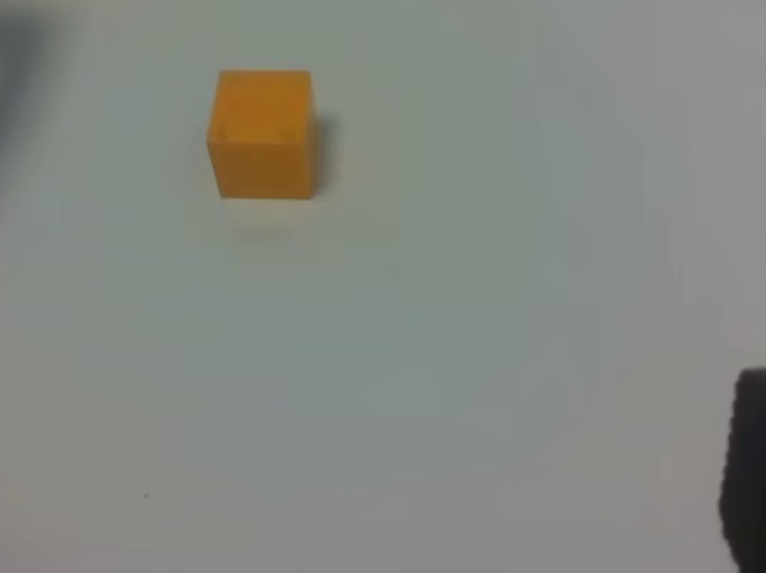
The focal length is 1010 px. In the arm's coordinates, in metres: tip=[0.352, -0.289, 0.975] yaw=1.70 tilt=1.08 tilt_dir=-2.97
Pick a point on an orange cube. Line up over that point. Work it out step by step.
Orange cube: at (262, 133)
Spot straight below the gripper: below the picture
Error right in the picture ≈ -0.030 m
Error up in the picture ≈ 0.222 m
Picture right, in the arm's axes = (cos(yaw), sin(yaw)) = (cos(1.70), sin(1.70)) = (-0.129, 0.992)
Picture up, in the arm's axes = (-sin(yaw), cos(yaw)) = (-0.992, -0.129)
Move = error right × picture right + error up × picture up = -0.030 × (-0.129, 0.992) + 0.222 × (-0.992, -0.129) = (-0.216, -0.058) m
Target = tip + move = (0.352, -0.289) + (-0.216, -0.058) = (0.136, -0.347) m
Distance to move = √((-0.216)² + (-0.058)²) = 0.224 m
Lined up already (within 0.02 m)? 0.224 ≥ 0.02, so no
